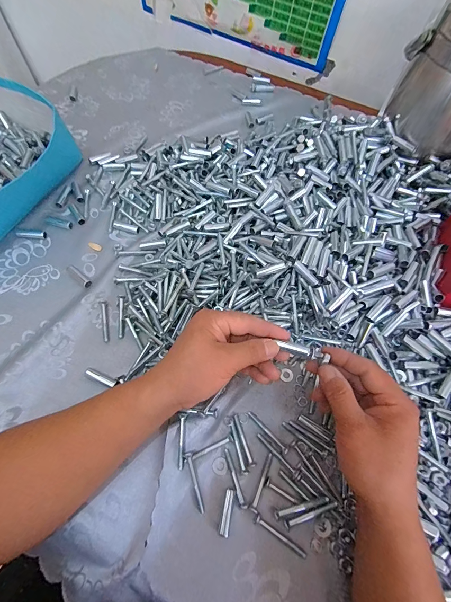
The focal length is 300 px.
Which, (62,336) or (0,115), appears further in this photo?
(0,115)

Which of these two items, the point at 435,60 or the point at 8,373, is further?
the point at 435,60

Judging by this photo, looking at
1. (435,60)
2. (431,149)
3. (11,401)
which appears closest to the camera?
(11,401)

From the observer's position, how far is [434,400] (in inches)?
13.39

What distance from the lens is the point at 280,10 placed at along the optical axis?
60.0 centimetres

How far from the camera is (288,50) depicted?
652 mm

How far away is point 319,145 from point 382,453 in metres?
0.47

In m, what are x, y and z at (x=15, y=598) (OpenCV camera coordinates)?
(-0.274, 0.387, 0.387)

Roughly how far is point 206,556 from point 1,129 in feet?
2.20

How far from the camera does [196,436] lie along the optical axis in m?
0.33

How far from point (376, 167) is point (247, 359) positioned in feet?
1.40

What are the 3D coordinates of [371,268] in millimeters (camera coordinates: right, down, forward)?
(196, -44, 399)

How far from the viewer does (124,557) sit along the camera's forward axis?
27.7cm

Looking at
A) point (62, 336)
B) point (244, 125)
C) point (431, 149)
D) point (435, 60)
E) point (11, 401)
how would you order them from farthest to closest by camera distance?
point (244, 125) > point (431, 149) > point (435, 60) > point (62, 336) > point (11, 401)

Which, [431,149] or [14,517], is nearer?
[14,517]

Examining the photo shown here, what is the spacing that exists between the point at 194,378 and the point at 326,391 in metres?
0.12

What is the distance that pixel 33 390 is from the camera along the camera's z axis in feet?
1.10

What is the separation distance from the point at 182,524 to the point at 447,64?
0.69m

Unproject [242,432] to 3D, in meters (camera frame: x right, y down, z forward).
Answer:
(0.019, 0.147, 0.333)

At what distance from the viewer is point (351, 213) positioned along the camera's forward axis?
46.9 cm

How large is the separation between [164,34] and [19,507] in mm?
957

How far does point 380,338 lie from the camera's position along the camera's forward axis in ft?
1.22

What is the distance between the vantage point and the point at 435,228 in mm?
468
